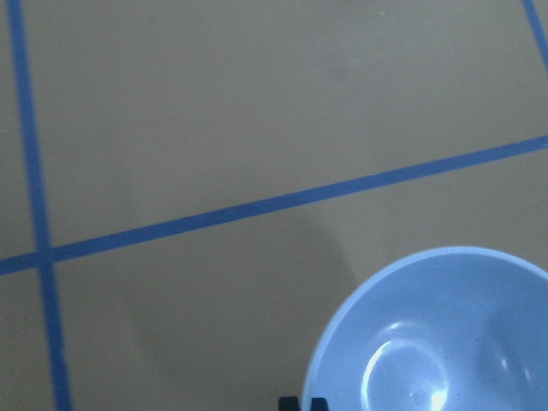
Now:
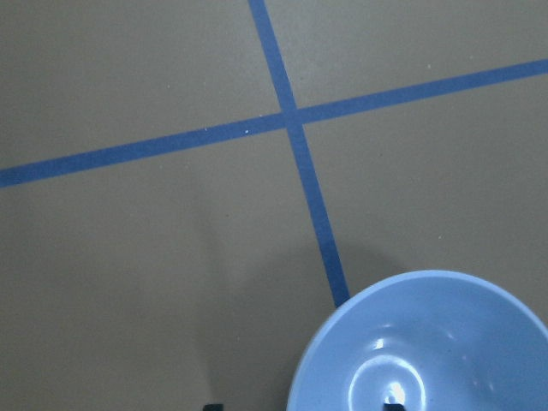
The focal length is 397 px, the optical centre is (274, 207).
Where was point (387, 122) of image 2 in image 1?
out of view
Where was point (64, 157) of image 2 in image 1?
[425, 163]
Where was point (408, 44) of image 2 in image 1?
out of view
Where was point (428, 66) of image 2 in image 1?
out of view
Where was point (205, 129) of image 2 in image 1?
[516, 143]
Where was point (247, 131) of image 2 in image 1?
[544, 144]
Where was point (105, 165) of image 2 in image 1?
[453, 169]
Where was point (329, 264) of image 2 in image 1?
out of view
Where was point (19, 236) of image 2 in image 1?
[403, 221]
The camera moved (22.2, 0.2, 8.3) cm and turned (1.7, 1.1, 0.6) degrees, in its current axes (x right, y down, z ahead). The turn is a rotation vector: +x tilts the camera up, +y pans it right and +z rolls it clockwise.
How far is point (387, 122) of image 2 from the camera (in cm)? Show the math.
In image 1: out of view, so can't triangulate
Depth ≈ 24.6 cm
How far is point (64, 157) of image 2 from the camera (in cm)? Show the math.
In image 1: (425, 163)
Lens distortion: small
With the camera's turn undone = (425, 163) rotated by (-1.7, -1.1, -0.6) degrees = (416, 174)
Disparity in x = 416 − 64 = 352 px
Pixels from centre = 416 − 274 = 142 px
Depth = (focal length × move right − pixels from centre × move ahead) / disparity = (397 × 22.2 − 142 × 8.3) / 352 = (8813.4 − 1178.6) / 352 = 7634.8 / 352 = 21.7 cm
